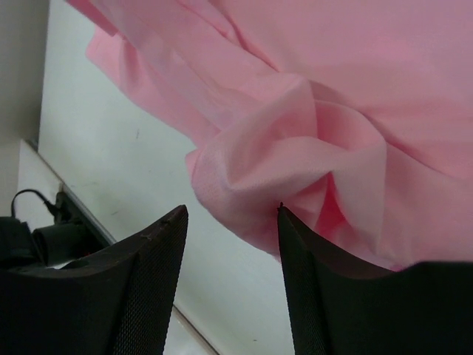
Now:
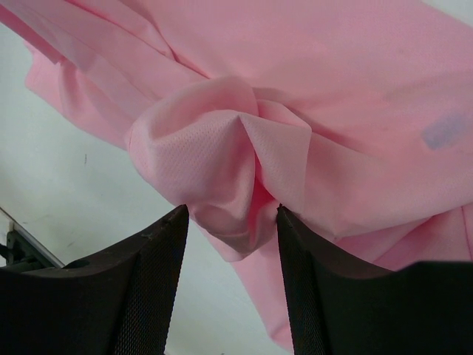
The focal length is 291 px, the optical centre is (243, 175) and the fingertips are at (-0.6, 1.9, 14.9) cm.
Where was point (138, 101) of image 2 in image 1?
[198, 87]
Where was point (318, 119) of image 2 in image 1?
[393, 129]
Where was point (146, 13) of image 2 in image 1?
out of view
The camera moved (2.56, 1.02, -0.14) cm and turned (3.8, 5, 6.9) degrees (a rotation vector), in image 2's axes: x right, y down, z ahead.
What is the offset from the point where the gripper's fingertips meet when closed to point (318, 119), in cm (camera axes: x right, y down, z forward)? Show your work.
In image 1: (393, 129)
Lens distortion: small
Without the rotation = (393, 129) rotated by (-3.8, -5, -6.9) degrees = (356, 135)
Parallax in x = 356 - 318 = 38 px
Pixels from centre = 356 - 243 = 113 px
Depth = (focal length · move right - pixels from centre · move ahead) / parallax = (291 · 2.56 - 113 · (-0.14)) / 38 = (744.96 - (-15.82)) / 38 = 760.78 / 38 = 20.0 cm
Right of the camera = (x - centre x) · depth / focal length = (318 - 243) · 20.0 / 291 = 5.2 cm
Down from the camera = (y - centre y) · depth / focal length = (119 - 175) · 20.0 / 291 = -3.8 cm
Offset = (right, down, depth) - fingertips = (5.2, -3.8, 20.0) - (-0.6, 1.9, 14.9) = (5.8, -5.7, 5.1) cm
Between the fingers? no
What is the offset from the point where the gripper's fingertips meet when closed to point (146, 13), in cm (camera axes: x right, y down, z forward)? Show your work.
In image 1: out of view, so can't triangulate
Estimated depth ≈ 26.3 cm
Right of the camera ≈ -8.8 cm
Down from the camera ≈ -14.8 cm
Offset = (right, down, depth) - fingertips = (-8.8, -14.8, 26.3) - (-0.6, 1.9, 14.9) = (-8.2, -16.7, 11.4) cm
Between the fingers? no
